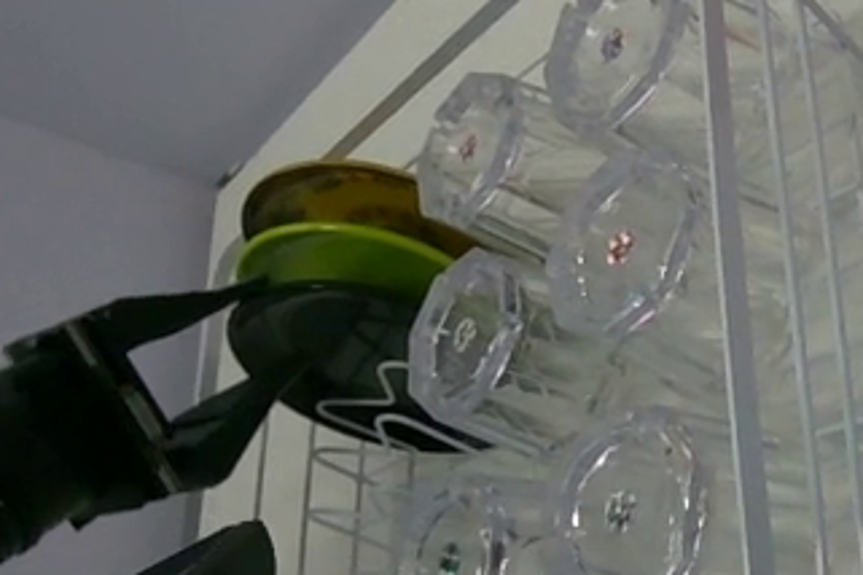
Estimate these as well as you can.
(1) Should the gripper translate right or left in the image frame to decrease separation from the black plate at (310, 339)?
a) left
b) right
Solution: a) left
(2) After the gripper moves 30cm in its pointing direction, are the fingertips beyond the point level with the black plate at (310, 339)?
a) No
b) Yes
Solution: b) Yes
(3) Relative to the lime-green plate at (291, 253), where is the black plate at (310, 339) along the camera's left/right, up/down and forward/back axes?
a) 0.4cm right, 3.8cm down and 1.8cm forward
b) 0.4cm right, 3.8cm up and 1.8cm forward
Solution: a) 0.4cm right, 3.8cm down and 1.8cm forward
